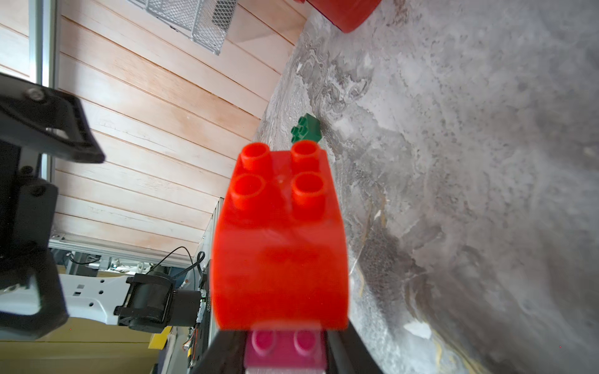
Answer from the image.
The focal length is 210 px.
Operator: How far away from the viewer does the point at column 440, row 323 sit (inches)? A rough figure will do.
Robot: It's 4 in away.
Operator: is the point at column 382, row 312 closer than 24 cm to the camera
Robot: Yes.
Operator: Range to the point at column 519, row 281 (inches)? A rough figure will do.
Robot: 3 in, roughly.
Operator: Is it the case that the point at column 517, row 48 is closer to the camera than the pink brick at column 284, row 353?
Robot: No.
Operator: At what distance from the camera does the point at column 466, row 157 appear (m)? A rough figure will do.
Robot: That's 0.11 m.
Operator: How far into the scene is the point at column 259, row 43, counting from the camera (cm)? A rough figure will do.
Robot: 48 cm from the camera.
